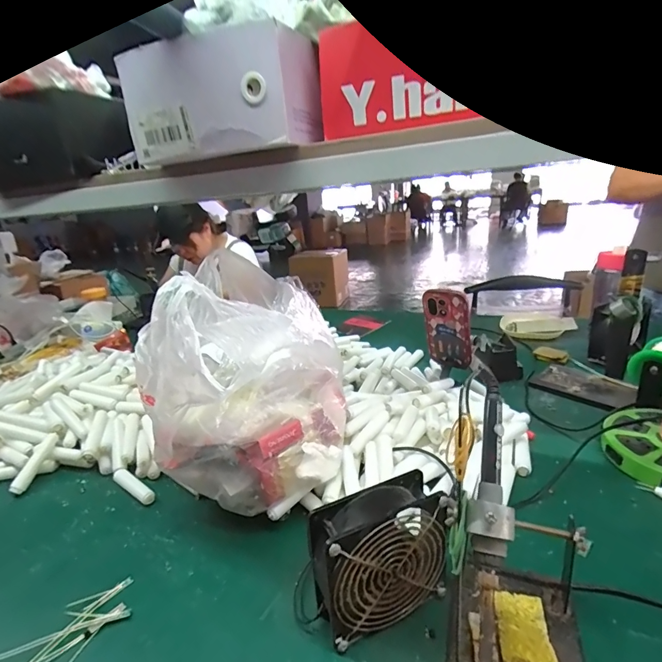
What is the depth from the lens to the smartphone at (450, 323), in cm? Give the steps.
Edges: (445, 288), (449, 368)
Real size across the view ~ 14.8 cm
Size in the image = sqrt((449 - 445)**2 + (368 - 288)**2) = 80 px
Focal length ~ 390 px
Distance from the camera = focal length * real size / size in the image = 390 * 14.8 / 80 = 72.2 cm
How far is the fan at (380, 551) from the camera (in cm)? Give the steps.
Edges: (311, 560), (453, 502)
Real size across the view ~ 14.0 cm
Size in the image = sqrt((453 - 311)**2 + (560 - 502)**2) = 153 px
Distance from the camera = focal length * real size / size in the image = 390 * 14.0 / 153 = 35.7 cm
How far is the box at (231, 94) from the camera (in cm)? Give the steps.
Edges: (123, 103), (319, 75)
Real size across the view ~ 20.9 cm
Size in the image = sqrt((319 - 123)**2 + (103 - 75)**2) = 198 px
Distance from the camera = focal length * real size / size in the image = 390 * 20.9 / 198 = 41.2 cm
